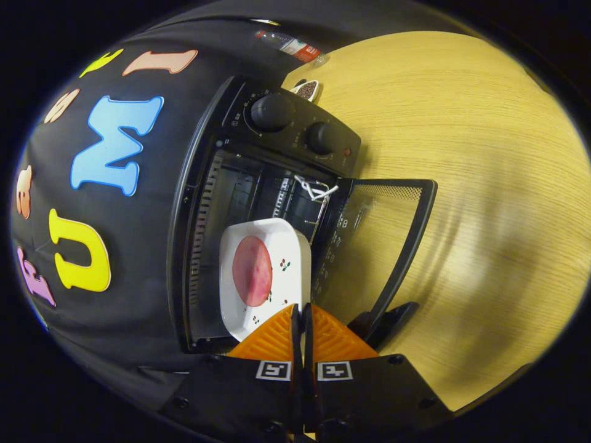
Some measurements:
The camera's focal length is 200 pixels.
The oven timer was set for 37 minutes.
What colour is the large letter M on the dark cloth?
The letter M is blue.
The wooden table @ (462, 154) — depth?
Roughly 13.2 cm
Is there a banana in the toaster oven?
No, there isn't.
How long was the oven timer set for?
It was set for 37 minutes.
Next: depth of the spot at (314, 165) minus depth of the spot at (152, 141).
Roughly -26.7 cm
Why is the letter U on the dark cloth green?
The letter U isn't green; it is yellow.
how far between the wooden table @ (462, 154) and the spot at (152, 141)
Roughly 70.0 cm
